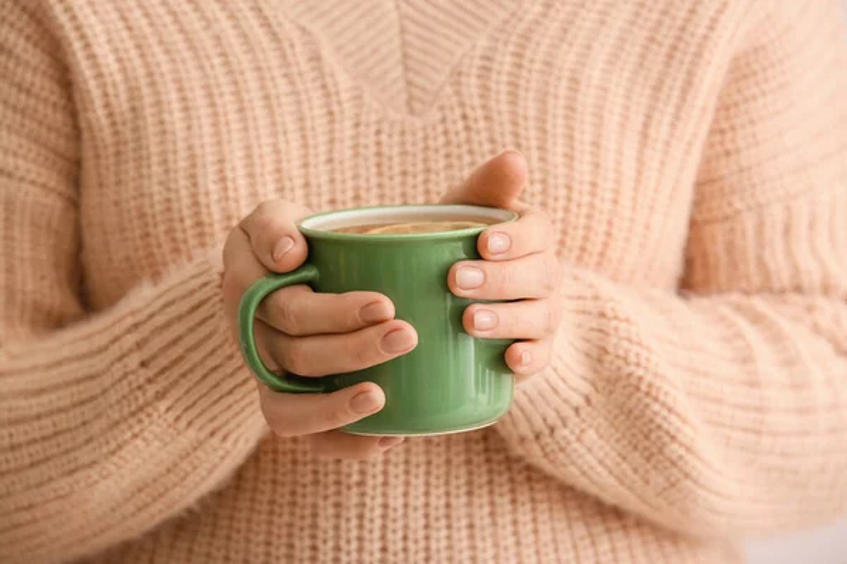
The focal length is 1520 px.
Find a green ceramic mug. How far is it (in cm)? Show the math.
Location: (419, 301)
Edge pixels: (315, 216), (487, 425)
Span in pixels = √((487 - 315)² + (425 - 216)²) = 271 px
Actual span ≈ 10.5 cm
Distance from the camera = focal length · actual span / span in pixels = 1520 · 10.5 / 271 = 58.9 cm
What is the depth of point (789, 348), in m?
0.810
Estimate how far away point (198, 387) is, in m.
0.725
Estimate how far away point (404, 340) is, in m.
0.575
